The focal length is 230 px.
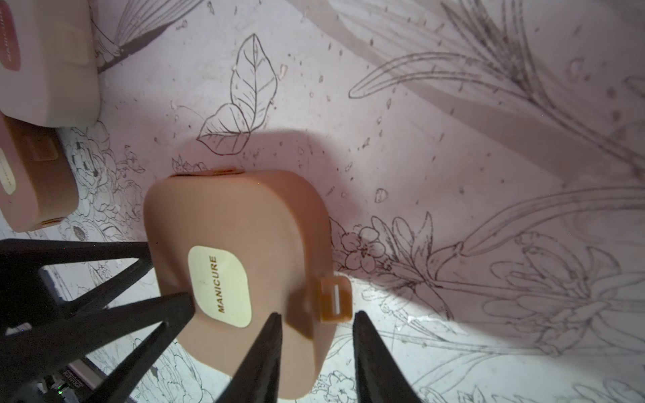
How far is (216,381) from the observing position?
184 mm

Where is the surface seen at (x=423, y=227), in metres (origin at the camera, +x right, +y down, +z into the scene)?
(0.045, 0.012, 0.096)

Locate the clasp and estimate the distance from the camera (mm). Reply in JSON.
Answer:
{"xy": [335, 298], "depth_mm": 96}

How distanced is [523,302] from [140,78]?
23.3cm

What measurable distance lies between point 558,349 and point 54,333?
188mm

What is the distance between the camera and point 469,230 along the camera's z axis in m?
0.089

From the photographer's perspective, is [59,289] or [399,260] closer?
[399,260]

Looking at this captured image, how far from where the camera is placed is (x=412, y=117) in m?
0.089

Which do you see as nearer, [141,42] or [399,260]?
[399,260]

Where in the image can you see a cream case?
(44, 69)

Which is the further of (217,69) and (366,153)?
(217,69)

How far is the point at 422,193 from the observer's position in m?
0.093

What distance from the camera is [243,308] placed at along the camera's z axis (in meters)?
0.110

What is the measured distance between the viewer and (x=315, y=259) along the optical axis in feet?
0.313

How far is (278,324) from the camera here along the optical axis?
0.286 ft

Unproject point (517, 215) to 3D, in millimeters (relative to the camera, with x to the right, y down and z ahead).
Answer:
(72, 6, 82)

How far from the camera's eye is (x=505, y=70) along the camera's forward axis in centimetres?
7.5

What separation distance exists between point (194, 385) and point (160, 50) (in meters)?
0.245

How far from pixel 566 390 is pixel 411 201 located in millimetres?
88
